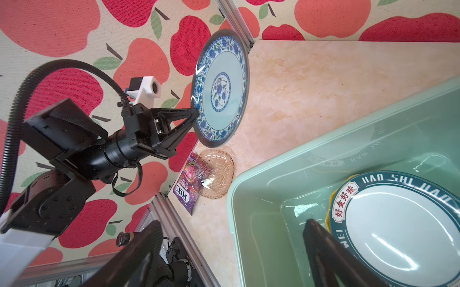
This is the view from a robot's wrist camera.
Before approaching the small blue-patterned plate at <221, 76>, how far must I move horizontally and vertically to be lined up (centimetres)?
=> 1.4 cm left, then 5.6 cm up
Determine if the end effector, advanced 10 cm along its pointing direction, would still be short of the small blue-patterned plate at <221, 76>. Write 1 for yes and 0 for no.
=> 1
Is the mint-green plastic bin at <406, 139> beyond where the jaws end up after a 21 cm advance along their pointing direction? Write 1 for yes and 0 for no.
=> 0
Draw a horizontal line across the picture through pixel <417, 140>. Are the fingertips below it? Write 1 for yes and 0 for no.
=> 1
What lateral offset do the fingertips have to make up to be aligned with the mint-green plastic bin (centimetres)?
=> 25.5 cm right
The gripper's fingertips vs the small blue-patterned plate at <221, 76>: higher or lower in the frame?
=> lower
